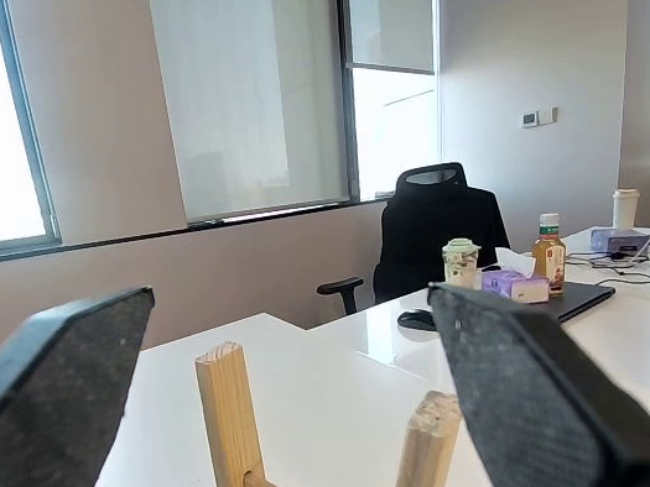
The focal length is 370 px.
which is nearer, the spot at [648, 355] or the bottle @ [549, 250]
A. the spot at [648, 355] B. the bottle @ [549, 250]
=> A.
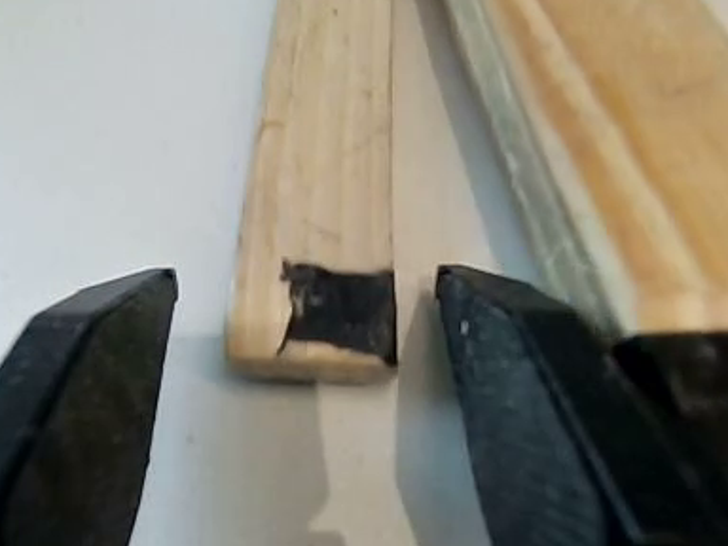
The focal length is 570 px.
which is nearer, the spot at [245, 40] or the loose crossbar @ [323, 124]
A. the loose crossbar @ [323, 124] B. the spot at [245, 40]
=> A.
